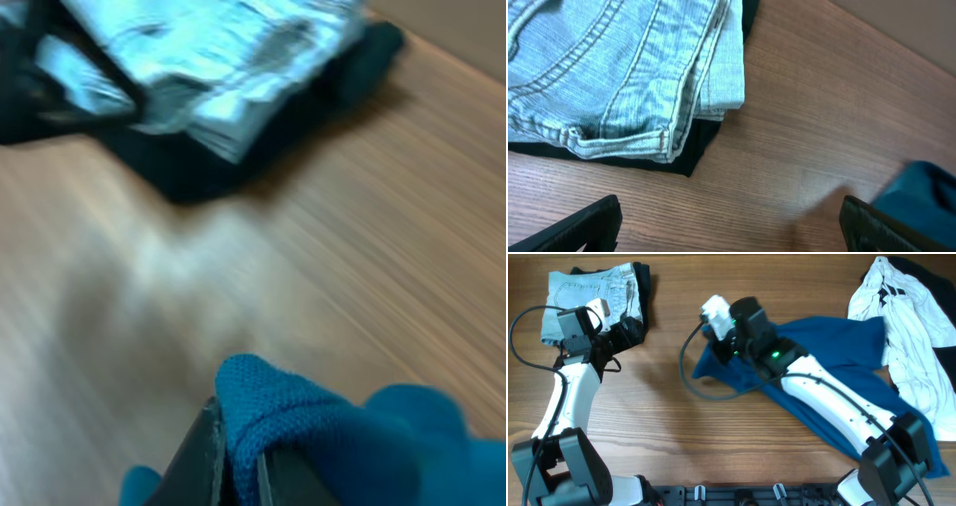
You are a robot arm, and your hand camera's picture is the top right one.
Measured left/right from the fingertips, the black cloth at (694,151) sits 3 cm left.
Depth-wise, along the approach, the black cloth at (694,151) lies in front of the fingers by 10 cm.
